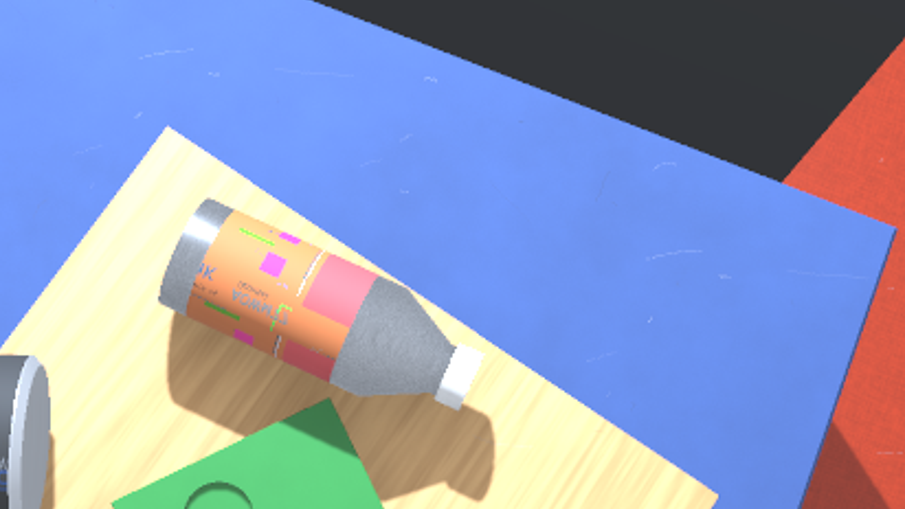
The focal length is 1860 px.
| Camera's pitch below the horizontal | 76° |
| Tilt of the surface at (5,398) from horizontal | 22° |
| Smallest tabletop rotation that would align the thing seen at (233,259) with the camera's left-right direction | 24° |
